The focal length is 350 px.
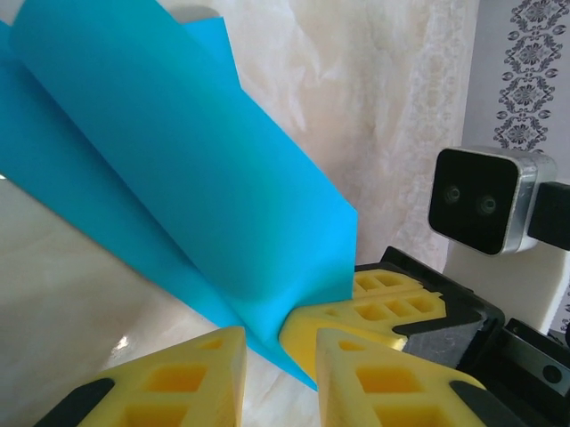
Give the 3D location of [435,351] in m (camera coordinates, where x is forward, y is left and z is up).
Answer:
(0.112, -0.051, -0.044)

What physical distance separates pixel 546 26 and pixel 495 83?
0.097m

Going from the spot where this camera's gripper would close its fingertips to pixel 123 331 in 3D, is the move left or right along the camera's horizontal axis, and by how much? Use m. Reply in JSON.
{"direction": "left", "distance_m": 0.042}

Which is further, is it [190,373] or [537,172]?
[537,172]

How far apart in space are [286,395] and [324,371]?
105 mm

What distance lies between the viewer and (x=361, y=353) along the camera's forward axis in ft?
0.242

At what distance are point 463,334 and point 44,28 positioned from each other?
137 mm

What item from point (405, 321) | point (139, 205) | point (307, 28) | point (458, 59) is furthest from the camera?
point (458, 59)

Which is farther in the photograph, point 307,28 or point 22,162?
point 307,28

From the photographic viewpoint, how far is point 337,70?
0.551 ft

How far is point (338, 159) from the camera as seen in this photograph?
182mm

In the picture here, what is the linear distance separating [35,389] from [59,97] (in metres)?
0.062

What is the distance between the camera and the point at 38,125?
6.8 centimetres

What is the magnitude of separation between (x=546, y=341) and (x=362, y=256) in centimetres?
11.6

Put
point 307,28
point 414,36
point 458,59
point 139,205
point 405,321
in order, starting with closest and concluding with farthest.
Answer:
1. point 139,205
2. point 405,321
3. point 307,28
4. point 414,36
5. point 458,59

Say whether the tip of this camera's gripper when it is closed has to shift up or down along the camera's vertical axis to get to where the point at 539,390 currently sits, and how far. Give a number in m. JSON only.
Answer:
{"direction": "down", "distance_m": 0.026}

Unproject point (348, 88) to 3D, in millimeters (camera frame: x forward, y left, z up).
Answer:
(180, -36, 66)

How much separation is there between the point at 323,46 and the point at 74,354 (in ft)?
0.478

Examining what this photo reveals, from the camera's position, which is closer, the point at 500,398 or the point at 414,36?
the point at 500,398

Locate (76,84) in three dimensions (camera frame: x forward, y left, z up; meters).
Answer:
(0.069, 0.040, 0.026)

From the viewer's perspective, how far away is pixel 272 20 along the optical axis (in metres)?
0.122

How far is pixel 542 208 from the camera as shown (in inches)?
4.91

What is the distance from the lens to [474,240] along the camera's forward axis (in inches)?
5.63

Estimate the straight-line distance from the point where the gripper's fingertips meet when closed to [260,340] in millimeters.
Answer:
23

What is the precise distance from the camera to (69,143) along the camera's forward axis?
0.073 metres

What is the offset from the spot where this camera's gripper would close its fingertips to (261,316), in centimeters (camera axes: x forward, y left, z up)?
(1.7, 0.6, 0.3)

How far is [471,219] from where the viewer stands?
14.3 centimetres
